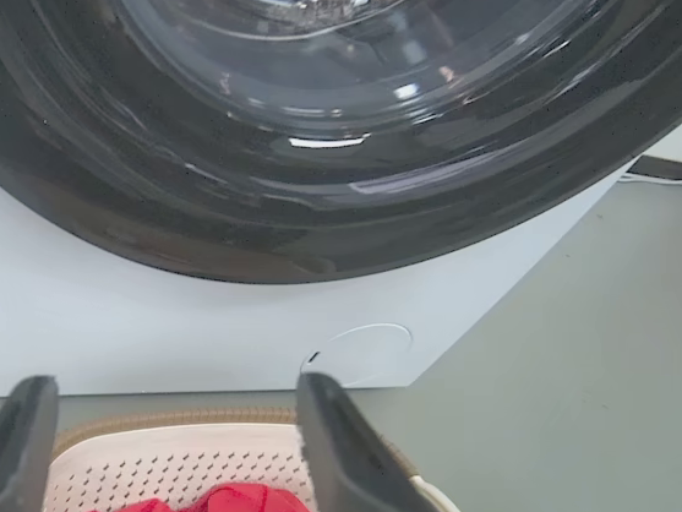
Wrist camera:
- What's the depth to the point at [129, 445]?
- Approximately 14.0 inches.
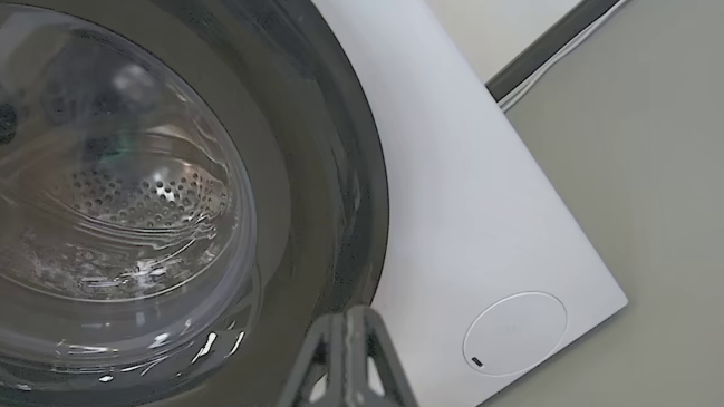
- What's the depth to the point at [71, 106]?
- Approximately 14.5 inches.
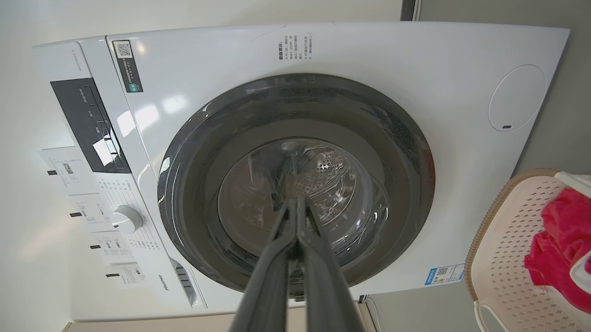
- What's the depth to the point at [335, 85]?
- Approximately 9.1 inches.
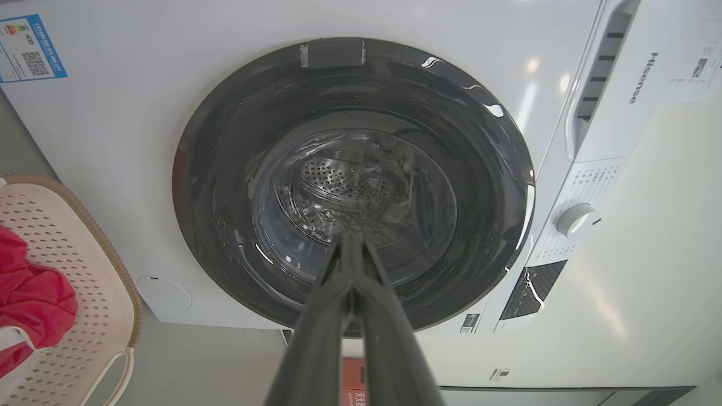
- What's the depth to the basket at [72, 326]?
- Approximately 13.5 inches.
